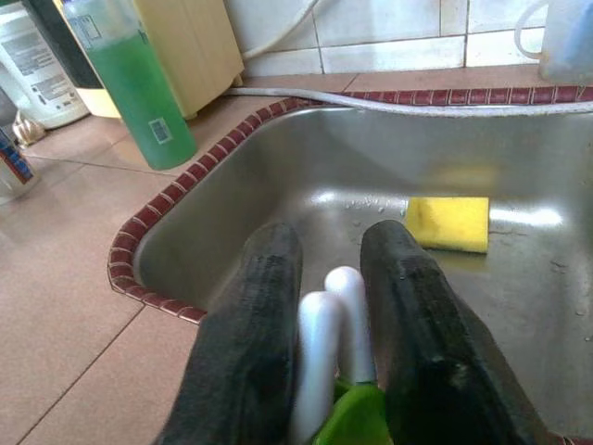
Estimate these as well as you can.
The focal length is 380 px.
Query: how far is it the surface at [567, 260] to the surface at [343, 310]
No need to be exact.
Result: 16 in
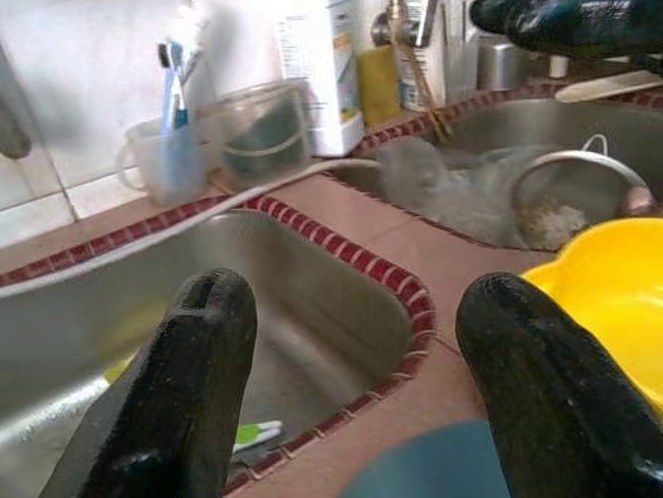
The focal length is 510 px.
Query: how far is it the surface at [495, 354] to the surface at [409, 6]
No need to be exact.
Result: 26 in
